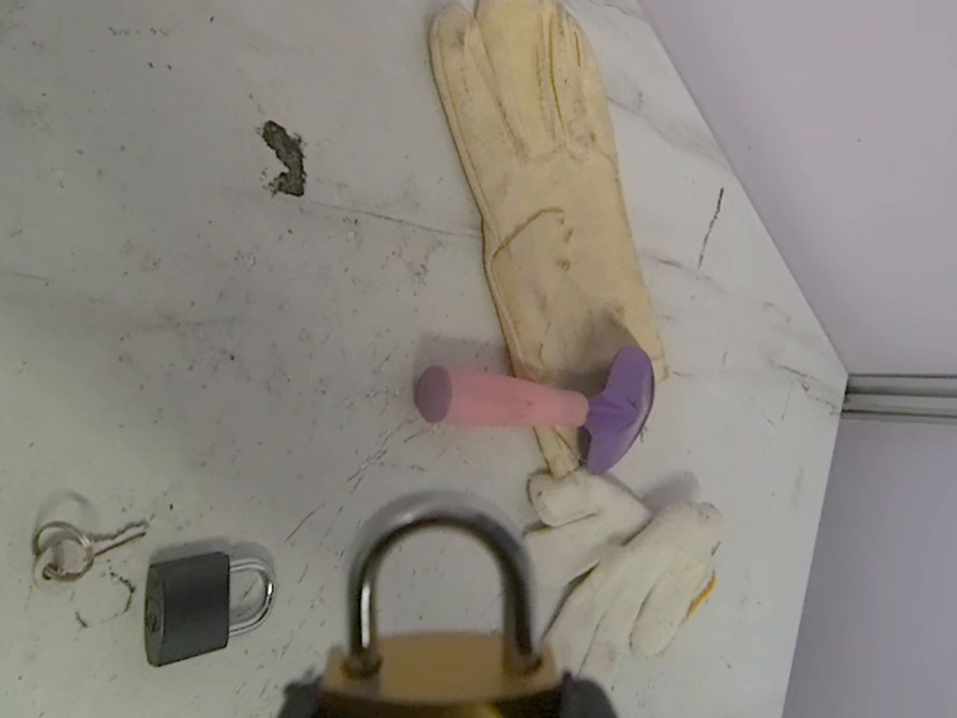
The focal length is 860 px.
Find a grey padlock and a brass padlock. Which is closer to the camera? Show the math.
Grey padlock: at (187, 594), depth ≈ 30.6 cm
Brass padlock: at (433, 704), depth ≈ 8.5 cm
Depths: 8.5 < 30.6
Closer to the camera: brass padlock
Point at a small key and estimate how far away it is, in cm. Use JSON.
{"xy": [61, 546], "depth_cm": 28.6}
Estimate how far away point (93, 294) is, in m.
0.301
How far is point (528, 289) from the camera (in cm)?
45.3
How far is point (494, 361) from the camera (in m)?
0.448
